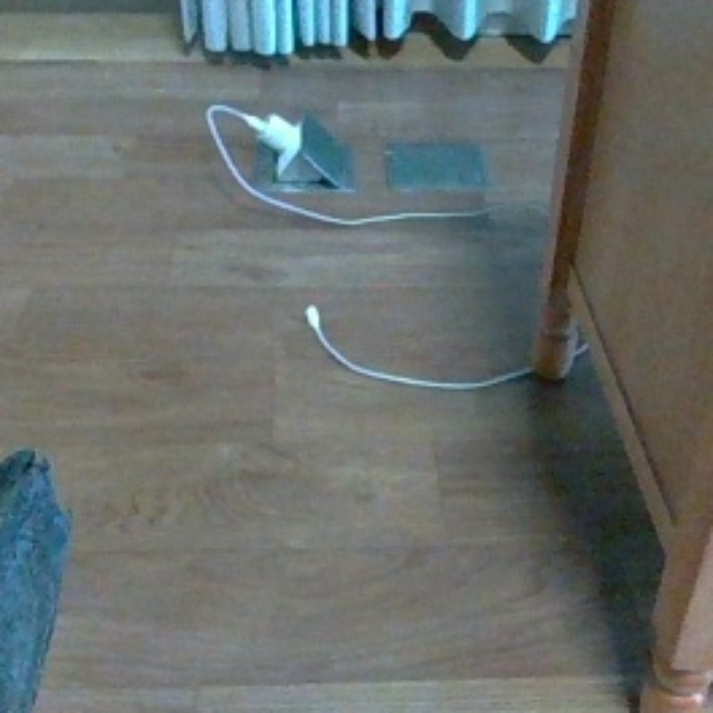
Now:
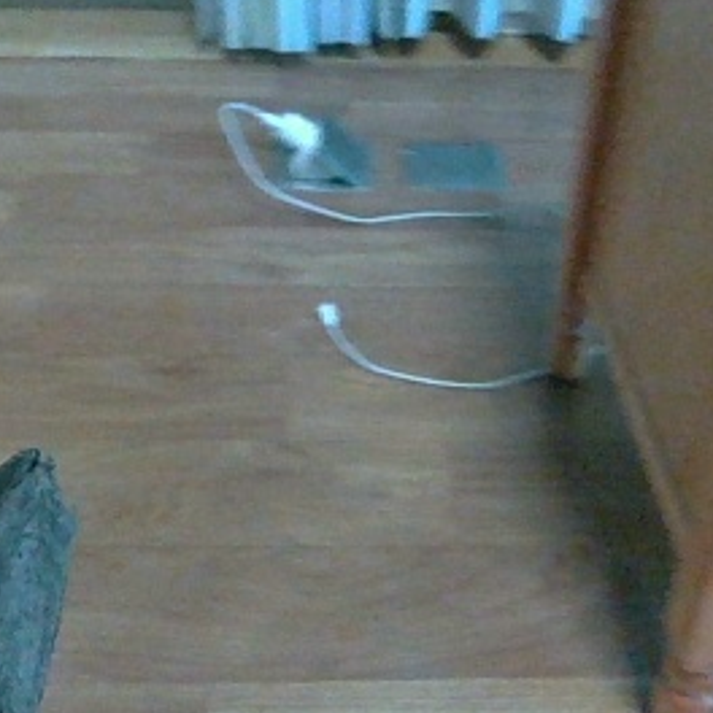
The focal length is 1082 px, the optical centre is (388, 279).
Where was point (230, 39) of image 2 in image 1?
[214, 41]
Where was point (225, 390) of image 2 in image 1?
[210, 393]
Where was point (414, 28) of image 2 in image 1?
[397, 29]
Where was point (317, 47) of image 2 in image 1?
[300, 48]
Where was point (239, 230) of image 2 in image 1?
[223, 233]
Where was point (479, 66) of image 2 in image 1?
[462, 66]
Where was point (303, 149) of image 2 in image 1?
[288, 151]
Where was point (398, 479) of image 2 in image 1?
[384, 480]
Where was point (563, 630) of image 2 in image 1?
[550, 630]
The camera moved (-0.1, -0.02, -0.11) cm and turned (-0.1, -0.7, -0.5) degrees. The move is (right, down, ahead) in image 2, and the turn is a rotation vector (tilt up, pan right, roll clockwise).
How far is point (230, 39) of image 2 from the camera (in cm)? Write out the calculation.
In image 1: (214, 41)
Lens distortion: small
Without the rotation = (214, 41) rotated by (0.1, 0.7, 0.5) degrees = (230, 38)
Shift in y = 38 - 39 = -1 px, too small to triangulate
Depth: about 153.7 cm
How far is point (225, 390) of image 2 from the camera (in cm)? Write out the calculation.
In image 1: (210, 393)
Lens distortion: small
Without the rotation = (210, 393) rotated by (0.1, 0.7, 0.5) degrees = (223, 389)
Shift in x = 223 - 225 = -2 px, too small to triangulate
Depth: about 95.2 cm
